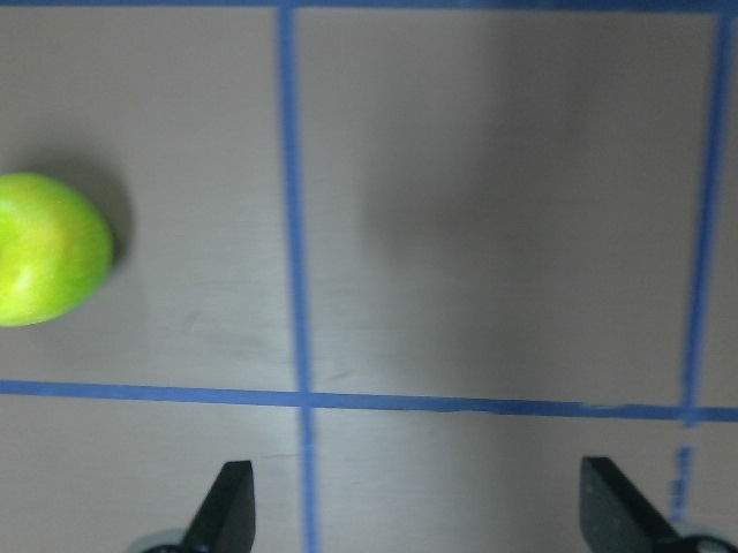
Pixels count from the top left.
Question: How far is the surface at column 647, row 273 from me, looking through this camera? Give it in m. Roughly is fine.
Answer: 0.32

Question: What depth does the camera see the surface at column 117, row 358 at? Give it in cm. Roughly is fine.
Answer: 34

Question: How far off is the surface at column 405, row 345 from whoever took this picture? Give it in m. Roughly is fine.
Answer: 0.34

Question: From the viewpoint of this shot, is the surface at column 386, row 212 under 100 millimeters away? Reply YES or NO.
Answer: NO.

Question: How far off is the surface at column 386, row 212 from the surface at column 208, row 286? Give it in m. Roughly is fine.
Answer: 0.12

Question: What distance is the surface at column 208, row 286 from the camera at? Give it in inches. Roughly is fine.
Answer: 13

